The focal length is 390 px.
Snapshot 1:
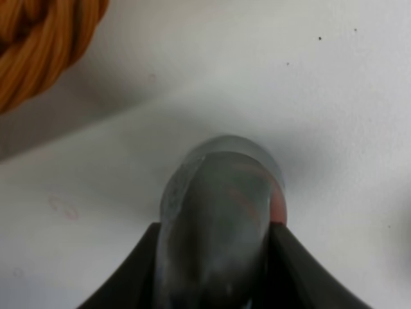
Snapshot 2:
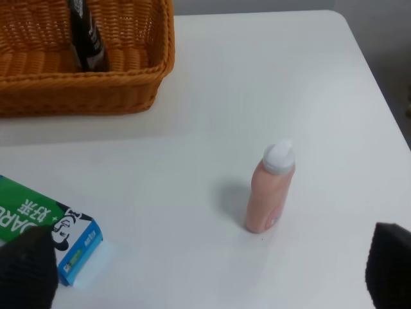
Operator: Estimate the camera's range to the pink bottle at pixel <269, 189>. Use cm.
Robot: The depth of the pink bottle at pixel <269, 189> is 35.8 centimeters.
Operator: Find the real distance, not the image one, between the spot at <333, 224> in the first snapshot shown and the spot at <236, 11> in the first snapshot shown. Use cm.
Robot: The distance of the spot at <333, 224> in the first snapshot shown from the spot at <236, 11> in the first snapshot shown is about 9.7 centimeters.
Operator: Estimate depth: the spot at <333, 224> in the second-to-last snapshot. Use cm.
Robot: The depth of the spot at <333, 224> in the second-to-last snapshot is 17.0 centimeters.
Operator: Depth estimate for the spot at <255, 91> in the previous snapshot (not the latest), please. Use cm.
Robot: Relative to the camera, the spot at <255, 91> in the previous snapshot (not the latest) sits at a depth of 16.0 centimeters.
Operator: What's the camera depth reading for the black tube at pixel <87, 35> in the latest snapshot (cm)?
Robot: The black tube at pixel <87, 35> in the latest snapshot is at a depth of 48.0 centimeters.
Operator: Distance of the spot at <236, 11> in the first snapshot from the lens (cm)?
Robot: The camera sees the spot at <236, 11> in the first snapshot at a depth of 15.3 centimeters.
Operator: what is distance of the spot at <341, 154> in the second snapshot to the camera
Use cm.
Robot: The picture puts the spot at <341, 154> in the second snapshot at a depth of 49.1 centimeters.
